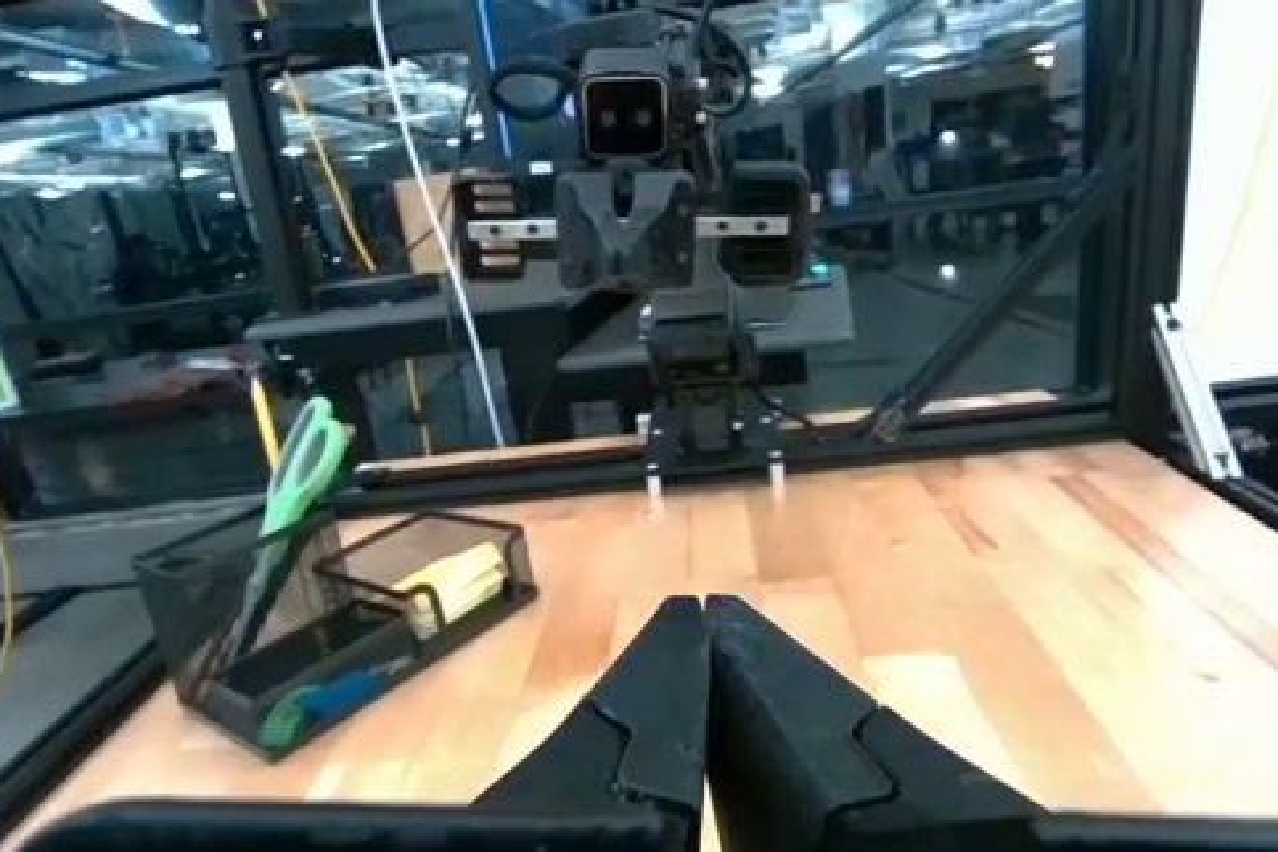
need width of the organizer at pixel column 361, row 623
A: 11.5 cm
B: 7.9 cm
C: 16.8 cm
A

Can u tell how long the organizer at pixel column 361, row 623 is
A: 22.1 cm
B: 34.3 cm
A

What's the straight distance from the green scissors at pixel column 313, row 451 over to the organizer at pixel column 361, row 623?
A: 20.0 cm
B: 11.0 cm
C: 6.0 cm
B

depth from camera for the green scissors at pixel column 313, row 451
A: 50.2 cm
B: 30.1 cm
A

